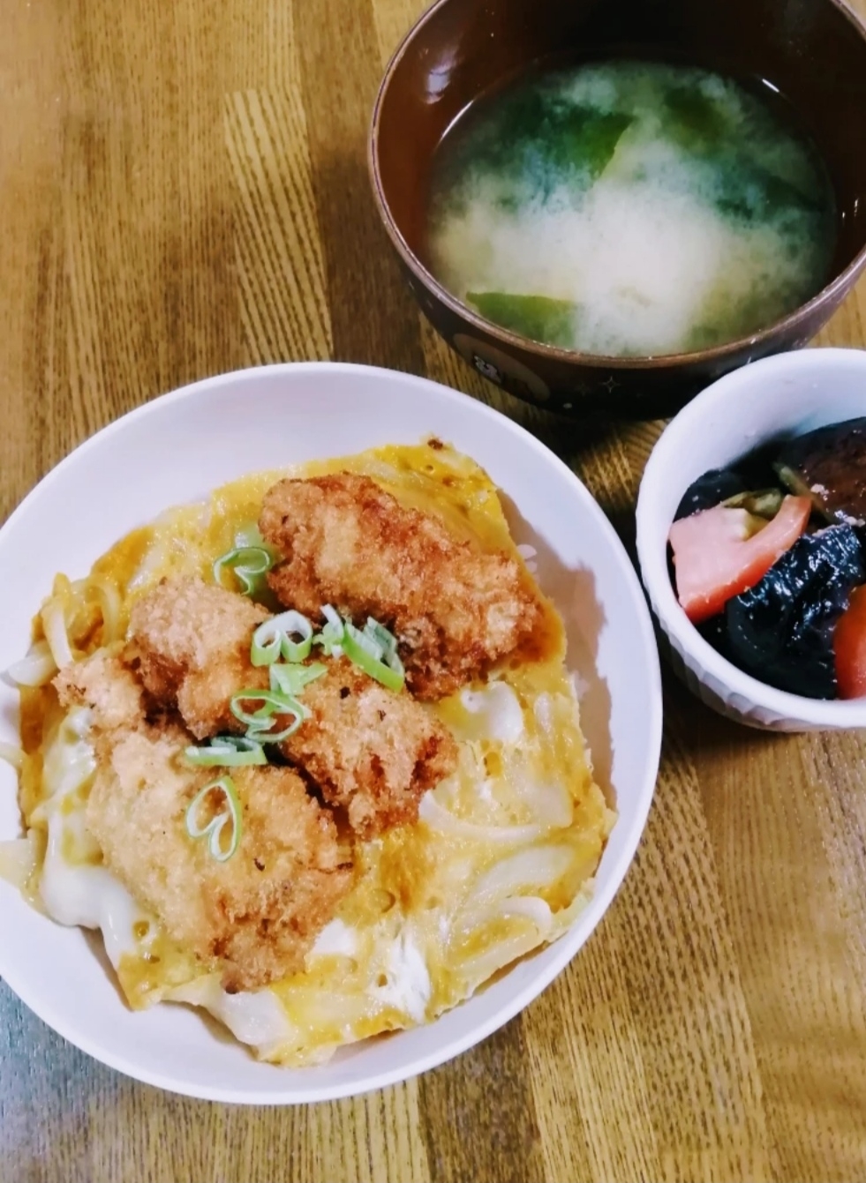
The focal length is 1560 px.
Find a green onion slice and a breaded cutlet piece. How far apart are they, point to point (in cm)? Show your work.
Green onion slice: at (216, 819), depth ≈ 38.0 cm
Breaded cutlet piece: at (342, 705), depth ≈ 38.6 cm
Offset across the image ≈ 4.1 cm
Depth offset = 38.6 − 38.0 = 0.6 cm
Total distance = √(offset across the image² + depth offset²) = √(4.1² + 0.6²) = 4.1 cm
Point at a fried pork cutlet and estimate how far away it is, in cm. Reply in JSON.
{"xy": [183, 866], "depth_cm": 37.9}
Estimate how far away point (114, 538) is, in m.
0.436
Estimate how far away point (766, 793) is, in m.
0.420
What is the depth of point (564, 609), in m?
0.421
